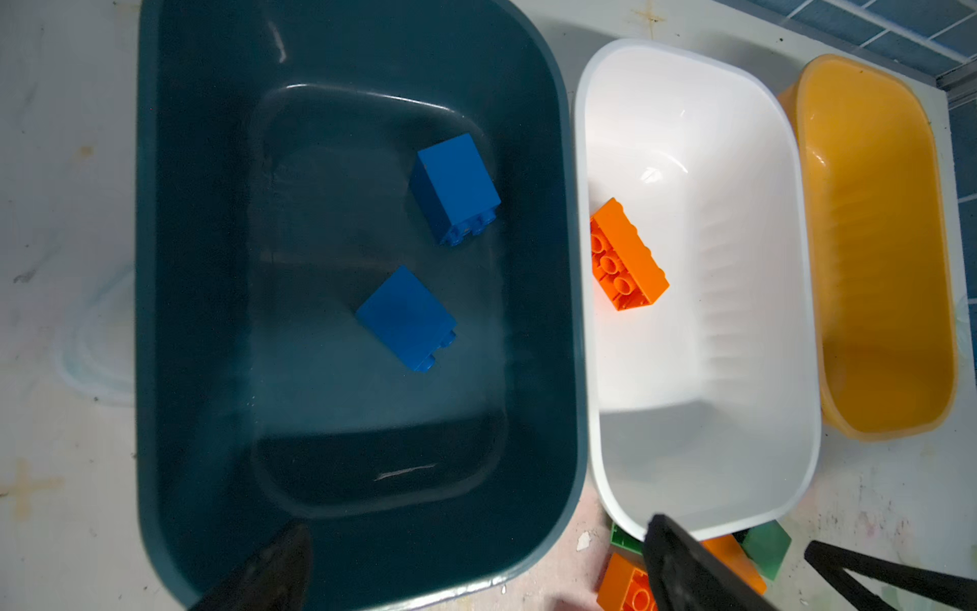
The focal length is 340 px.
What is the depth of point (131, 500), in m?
0.16
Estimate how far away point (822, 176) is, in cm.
31.0
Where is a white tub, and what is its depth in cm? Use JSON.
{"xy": [703, 363], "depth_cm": 25.8}
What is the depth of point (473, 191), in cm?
18.1
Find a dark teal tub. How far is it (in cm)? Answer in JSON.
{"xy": [296, 96], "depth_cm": 18.3}
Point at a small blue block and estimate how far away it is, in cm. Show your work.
Pixel: (402, 312)
Endpoints: (377, 289), (439, 348)
Span in the image = √((439 - 377)² + (348 - 289)²) = 86 px
True span ≈ 3.9 cm
Depth = focal length · true span / span in the image = 340 · 3.9 / 86 = 15.4 cm
